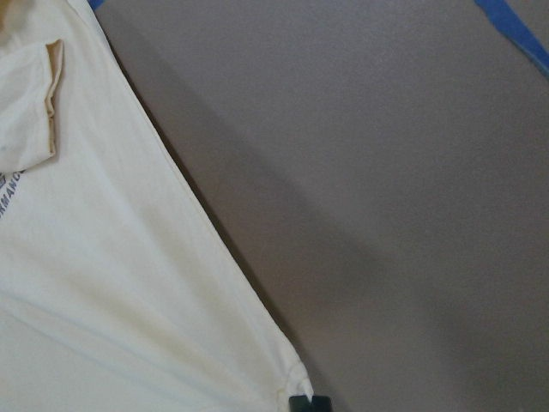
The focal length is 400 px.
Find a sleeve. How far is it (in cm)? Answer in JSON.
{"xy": [29, 70], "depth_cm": 30.5}
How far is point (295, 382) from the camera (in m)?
0.18
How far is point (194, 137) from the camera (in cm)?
25.0
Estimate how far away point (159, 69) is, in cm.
26.4
